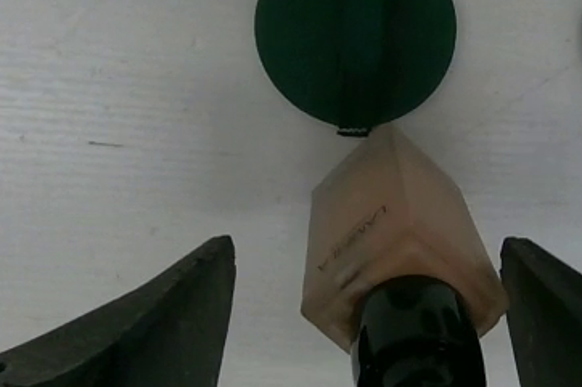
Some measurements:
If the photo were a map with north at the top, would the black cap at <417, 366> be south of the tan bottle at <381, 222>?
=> yes
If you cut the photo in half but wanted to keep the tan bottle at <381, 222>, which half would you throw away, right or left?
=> left
